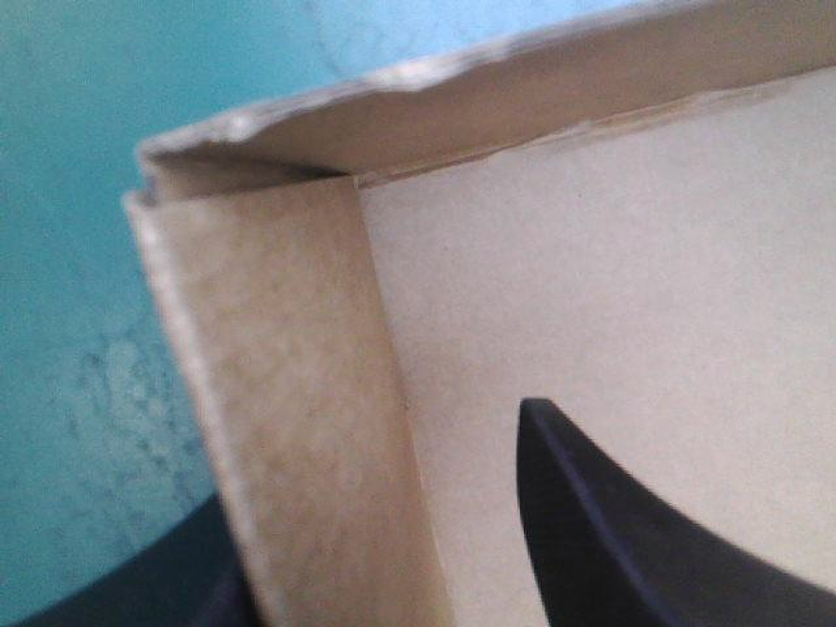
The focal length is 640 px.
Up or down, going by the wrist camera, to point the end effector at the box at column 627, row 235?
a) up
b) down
a) up
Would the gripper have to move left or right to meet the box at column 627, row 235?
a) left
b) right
b) right
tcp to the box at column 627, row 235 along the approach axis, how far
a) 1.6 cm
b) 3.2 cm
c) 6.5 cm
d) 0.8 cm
c) 6.5 cm
